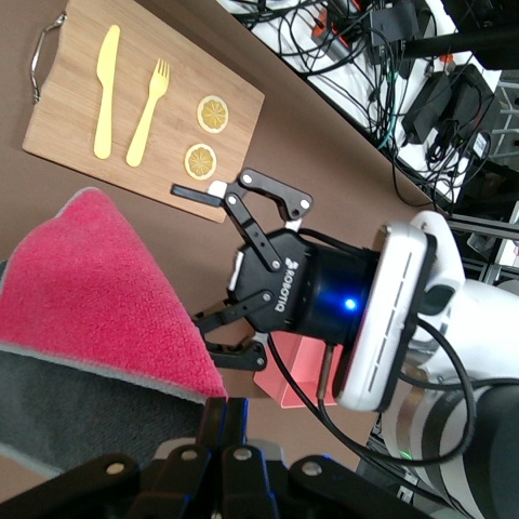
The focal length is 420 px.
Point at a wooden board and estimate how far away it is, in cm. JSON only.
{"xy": [60, 135], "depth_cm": 55.2}
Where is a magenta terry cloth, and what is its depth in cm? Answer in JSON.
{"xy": [83, 300], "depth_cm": 20.3}
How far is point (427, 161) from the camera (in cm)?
121.1
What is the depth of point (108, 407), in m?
0.185
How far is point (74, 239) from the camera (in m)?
0.227
